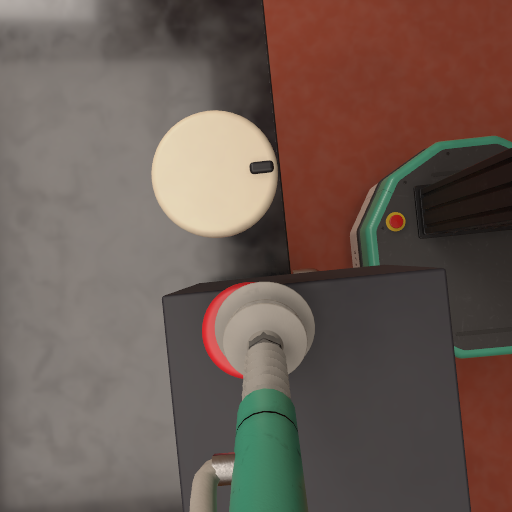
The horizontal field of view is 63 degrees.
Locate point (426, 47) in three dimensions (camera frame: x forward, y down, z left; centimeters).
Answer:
(128.1, -63.8, -52.1)

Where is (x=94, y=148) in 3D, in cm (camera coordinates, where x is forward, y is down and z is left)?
(36.0, -9.2, 13.9)

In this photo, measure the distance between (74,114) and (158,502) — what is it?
1.114 ft

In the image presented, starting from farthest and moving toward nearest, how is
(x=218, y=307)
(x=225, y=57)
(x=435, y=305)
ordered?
1. (x=225, y=57)
2. (x=435, y=305)
3. (x=218, y=307)

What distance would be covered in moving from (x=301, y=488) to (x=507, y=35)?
1.574m

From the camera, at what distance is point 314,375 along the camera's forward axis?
0.233 m

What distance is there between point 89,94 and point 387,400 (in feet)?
1.093

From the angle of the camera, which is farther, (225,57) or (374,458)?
(225,57)

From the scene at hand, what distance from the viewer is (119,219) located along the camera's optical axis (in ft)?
1.177

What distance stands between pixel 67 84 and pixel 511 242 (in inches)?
40.78

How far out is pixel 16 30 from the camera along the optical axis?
0.363m

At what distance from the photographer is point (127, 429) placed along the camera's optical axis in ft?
1.173

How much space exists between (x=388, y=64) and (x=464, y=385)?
1.007 meters

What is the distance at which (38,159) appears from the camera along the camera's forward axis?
0.361 m

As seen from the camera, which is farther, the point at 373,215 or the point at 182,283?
the point at 373,215

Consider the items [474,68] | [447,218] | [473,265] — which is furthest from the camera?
[474,68]

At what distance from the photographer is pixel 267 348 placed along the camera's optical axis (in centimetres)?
15.7

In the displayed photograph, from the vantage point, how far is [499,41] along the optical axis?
127.3cm

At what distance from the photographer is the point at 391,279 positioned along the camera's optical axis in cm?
23.2

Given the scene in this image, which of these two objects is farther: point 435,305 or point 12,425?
point 12,425

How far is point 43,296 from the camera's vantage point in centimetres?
36.1

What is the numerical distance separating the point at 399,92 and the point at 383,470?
127.5 cm

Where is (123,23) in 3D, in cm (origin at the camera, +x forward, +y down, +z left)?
(35.9, -20.0, 11.4)
